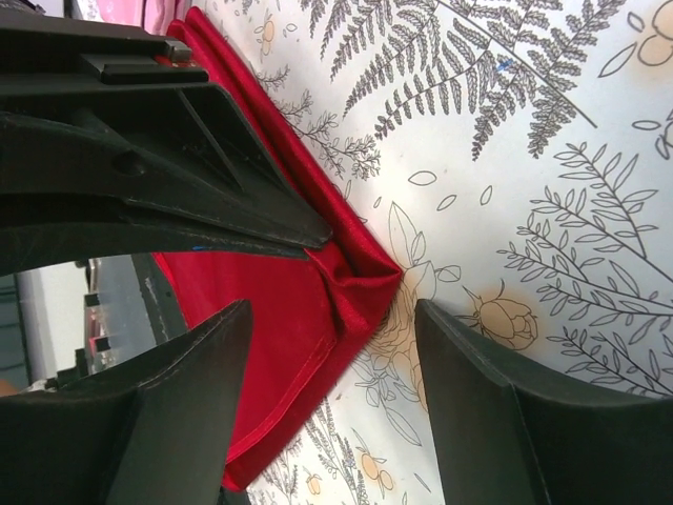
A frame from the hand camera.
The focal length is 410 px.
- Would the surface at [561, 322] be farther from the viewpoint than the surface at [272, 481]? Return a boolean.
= False
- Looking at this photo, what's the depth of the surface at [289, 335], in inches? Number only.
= 8.8
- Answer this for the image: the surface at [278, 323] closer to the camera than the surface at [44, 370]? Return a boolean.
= True
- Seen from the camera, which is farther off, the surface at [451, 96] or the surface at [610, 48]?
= surface at [451, 96]
